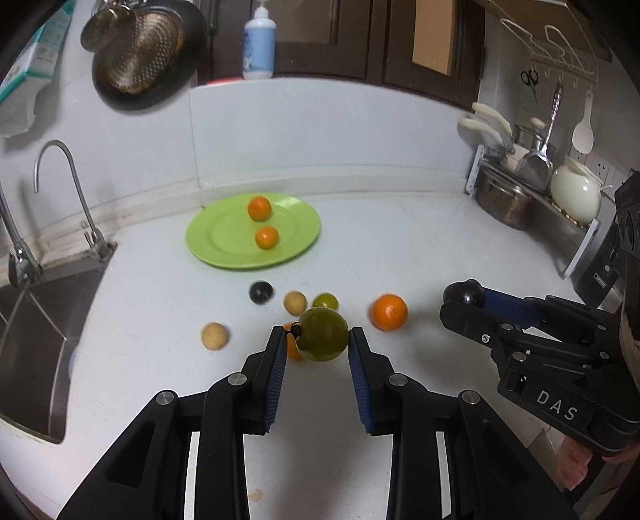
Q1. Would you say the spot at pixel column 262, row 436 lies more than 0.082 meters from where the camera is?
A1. yes

